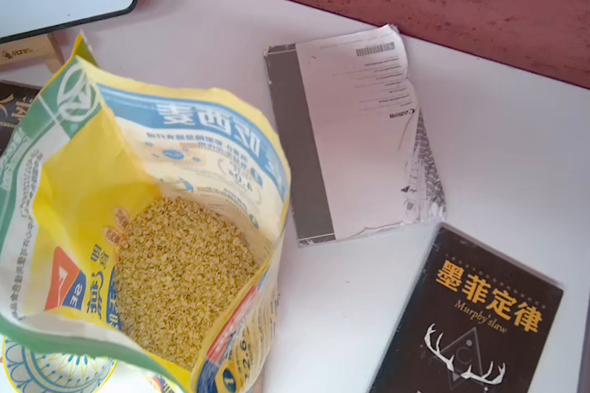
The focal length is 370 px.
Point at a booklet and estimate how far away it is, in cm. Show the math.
Position in the image: (348, 134)
Opposite edges: (336, 36), (374, 233)
Size in pixels = sqrt((374 - 336)**2 + (233 - 36)**2) = 201 px
Physical size ~ 25.5 cm
Depth = focal length * physical size / size in pixels = 370 * 25.5 / 201 = 46.9 cm
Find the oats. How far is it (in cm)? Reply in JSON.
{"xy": [184, 276], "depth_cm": 33.8}
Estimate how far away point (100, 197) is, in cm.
28.3
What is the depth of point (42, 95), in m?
0.197
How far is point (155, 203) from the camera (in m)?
0.343
